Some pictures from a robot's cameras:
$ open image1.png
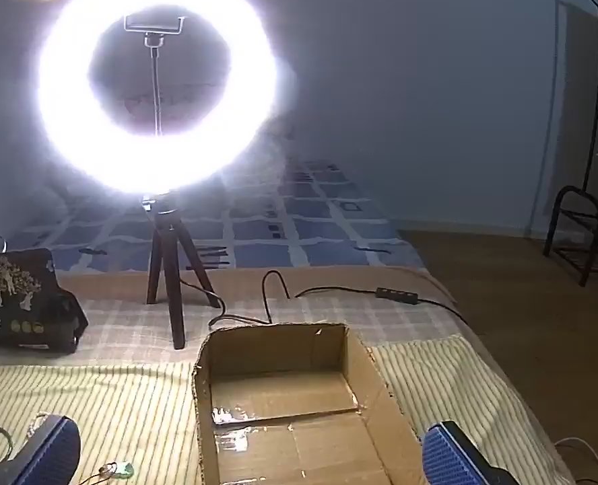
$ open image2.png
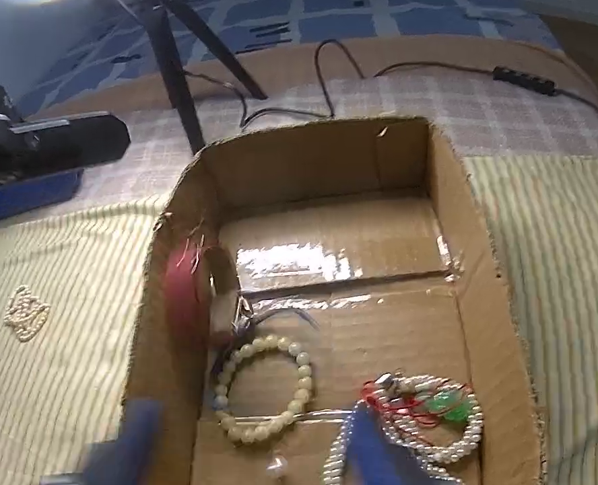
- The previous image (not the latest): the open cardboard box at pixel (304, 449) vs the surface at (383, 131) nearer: The open cardboard box at pixel (304, 449).
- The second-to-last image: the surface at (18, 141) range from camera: 3 ft.
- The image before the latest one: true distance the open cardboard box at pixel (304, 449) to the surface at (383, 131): 5 ft.
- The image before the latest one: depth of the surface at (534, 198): 7 ft.
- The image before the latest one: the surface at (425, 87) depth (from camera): 6 ft.
